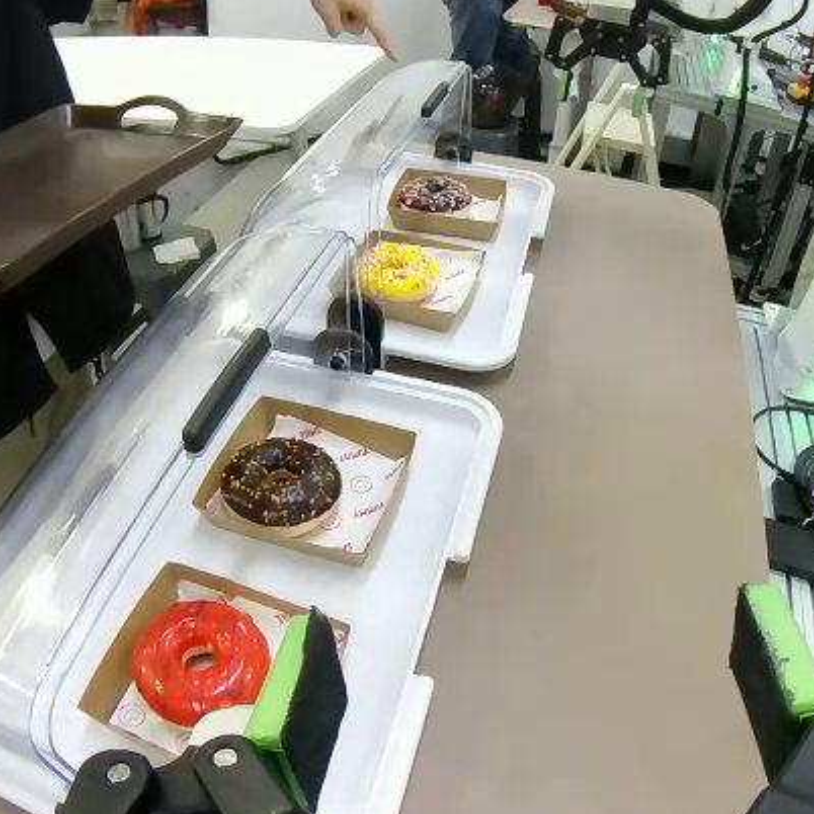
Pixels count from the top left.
Starting from the middle of the photo, should the arm slide right or left to touch the red-glazed donut at <199, 661>?
left
If this image were split down the middle into two tiles, which tile would lack the red-glazed donut at <199, 661>, right or left?
right
